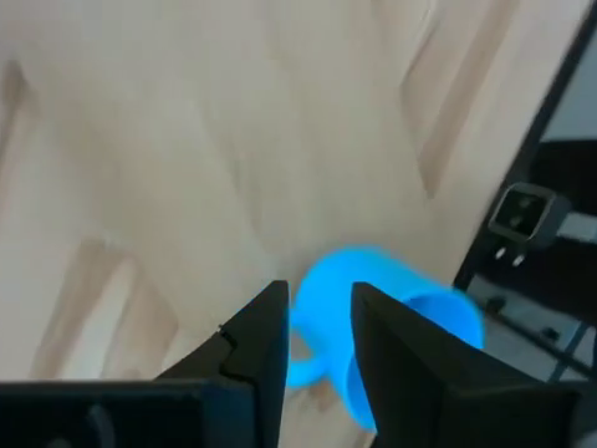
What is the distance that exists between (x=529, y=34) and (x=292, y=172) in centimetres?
25.0

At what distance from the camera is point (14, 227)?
0.817 ft

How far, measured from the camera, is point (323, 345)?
219 mm

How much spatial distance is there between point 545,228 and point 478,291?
88mm

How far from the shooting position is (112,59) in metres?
0.209

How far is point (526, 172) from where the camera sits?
14.65 inches

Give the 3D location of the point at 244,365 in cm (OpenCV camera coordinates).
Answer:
(-0.8, 2.2, 6.2)

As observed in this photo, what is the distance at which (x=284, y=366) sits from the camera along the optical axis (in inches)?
3.54

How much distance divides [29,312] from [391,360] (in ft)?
0.911

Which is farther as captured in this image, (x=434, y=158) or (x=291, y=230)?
(x=434, y=158)

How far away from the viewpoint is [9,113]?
23.3cm

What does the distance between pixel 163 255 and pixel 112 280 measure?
64 millimetres

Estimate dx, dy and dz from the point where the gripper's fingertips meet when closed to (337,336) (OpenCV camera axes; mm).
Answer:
(14, 39, 103)

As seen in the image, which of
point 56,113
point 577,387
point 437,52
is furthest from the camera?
point 437,52

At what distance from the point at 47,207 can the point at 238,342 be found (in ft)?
0.787

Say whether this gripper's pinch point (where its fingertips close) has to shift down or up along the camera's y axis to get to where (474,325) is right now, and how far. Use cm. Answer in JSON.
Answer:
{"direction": "down", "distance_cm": 3.5}

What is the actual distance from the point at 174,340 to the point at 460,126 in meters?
0.291

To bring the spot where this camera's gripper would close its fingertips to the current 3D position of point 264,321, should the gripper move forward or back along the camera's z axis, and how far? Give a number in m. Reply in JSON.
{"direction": "back", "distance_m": 0.031}

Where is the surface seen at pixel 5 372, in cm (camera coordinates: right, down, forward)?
(-20.5, 10.4, 27.0)

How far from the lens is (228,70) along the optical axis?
23.0 cm

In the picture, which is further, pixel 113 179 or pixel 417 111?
pixel 417 111

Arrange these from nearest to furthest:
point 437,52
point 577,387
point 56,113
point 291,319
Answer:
point 577,387 → point 56,113 → point 291,319 → point 437,52

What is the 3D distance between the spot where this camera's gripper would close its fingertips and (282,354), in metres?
0.027

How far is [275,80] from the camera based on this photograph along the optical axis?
24.1 centimetres

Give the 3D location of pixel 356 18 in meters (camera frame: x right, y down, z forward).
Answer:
(0.035, -0.126, 0.249)

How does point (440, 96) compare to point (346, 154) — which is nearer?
point (346, 154)

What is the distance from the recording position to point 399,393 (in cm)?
7.3
